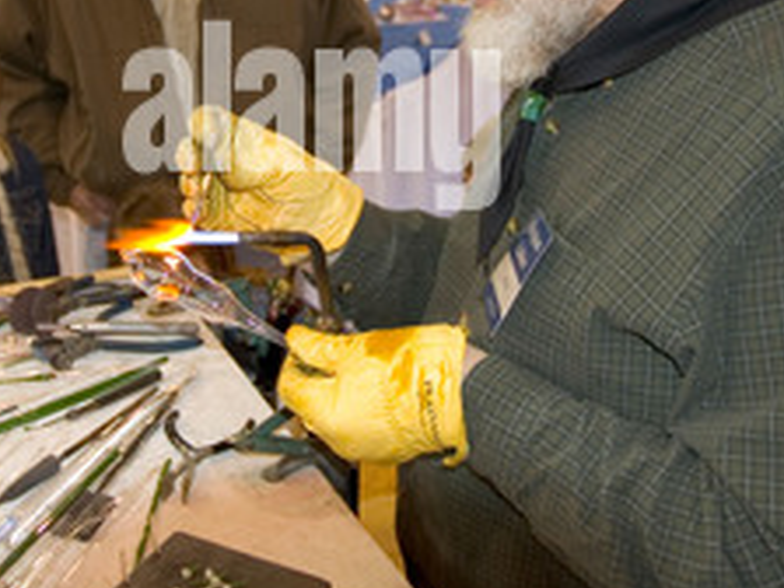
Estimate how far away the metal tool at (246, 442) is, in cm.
147.9
